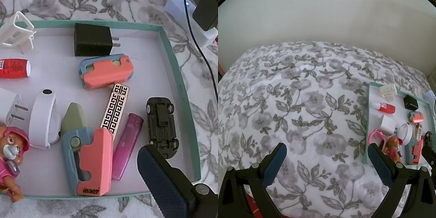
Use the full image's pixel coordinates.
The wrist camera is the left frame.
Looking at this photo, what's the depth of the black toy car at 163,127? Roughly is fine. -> approximately 0.24 m
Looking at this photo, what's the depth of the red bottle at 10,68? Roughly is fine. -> approximately 0.23 m
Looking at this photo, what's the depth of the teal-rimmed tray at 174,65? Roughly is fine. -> approximately 0.28 m
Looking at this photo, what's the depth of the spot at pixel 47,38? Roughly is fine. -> approximately 0.28 m
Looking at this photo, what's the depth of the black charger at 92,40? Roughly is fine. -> approximately 0.27 m
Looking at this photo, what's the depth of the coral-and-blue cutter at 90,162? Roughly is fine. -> approximately 0.20 m
